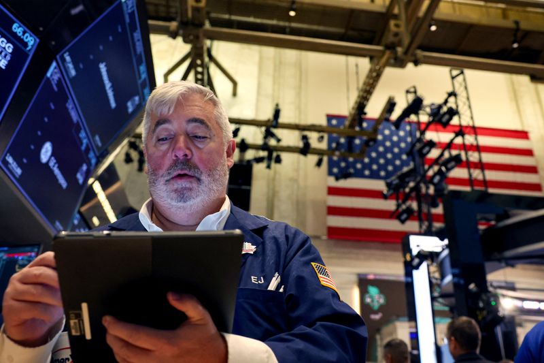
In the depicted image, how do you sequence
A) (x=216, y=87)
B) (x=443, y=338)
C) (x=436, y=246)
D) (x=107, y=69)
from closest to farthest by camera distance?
(x=107, y=69) → (x=436, y=246) → (x=443, y=338) → (x=216, y=87)

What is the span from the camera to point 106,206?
572 cm

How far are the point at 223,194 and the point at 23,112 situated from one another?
1810 millimetres

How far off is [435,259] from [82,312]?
8774 millimetres

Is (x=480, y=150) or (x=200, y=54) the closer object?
(x=200, y=54)

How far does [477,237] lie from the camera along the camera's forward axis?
614 centimetres

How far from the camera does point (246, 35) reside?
8172 mm

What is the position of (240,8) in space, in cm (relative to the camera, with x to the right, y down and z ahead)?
(-71, -388, 1066)

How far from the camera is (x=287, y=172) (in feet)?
37.1

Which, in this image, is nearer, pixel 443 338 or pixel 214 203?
pixel 214 203

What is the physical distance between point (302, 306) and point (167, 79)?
1015 cm

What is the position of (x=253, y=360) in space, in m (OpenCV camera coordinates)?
(-0.04, 0.37, 0.97)

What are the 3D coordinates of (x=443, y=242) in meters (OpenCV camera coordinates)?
(2.62, 0.93, 7.22)

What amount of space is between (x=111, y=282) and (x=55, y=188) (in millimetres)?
2920

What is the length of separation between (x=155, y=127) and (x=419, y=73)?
1213 centimetres

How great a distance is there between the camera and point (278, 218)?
10773 millimetres

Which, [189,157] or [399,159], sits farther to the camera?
[399,159]

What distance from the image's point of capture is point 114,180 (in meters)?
6.15

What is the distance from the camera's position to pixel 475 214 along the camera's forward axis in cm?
625

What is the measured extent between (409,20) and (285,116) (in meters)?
4.22

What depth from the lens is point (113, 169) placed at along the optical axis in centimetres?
612

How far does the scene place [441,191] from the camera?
30.5ft

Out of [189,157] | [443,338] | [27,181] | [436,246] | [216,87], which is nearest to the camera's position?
[189,157]
